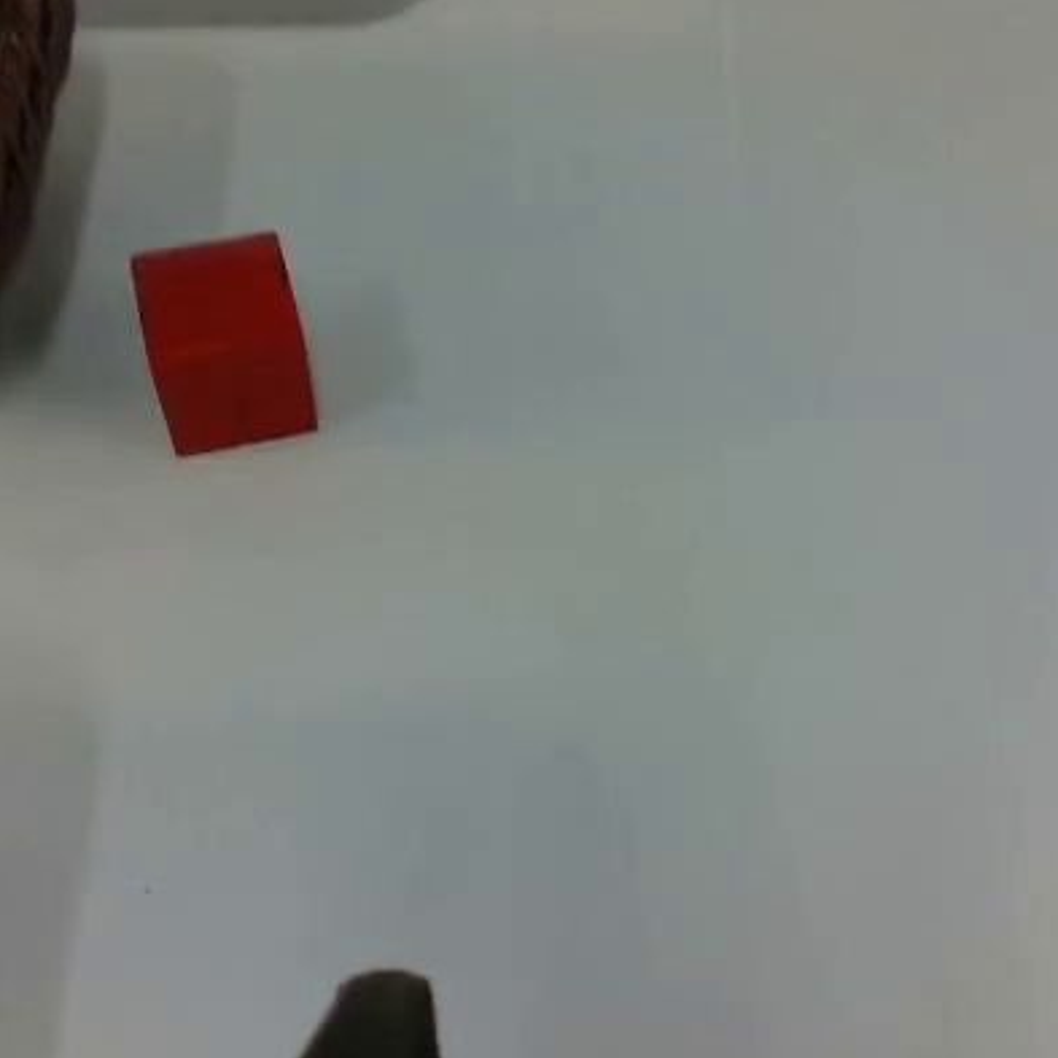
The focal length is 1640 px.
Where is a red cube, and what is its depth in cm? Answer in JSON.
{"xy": [222, 324], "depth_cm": 51.9}
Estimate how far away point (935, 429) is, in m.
0.555
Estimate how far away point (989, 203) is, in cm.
61.5
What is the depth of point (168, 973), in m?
0.451
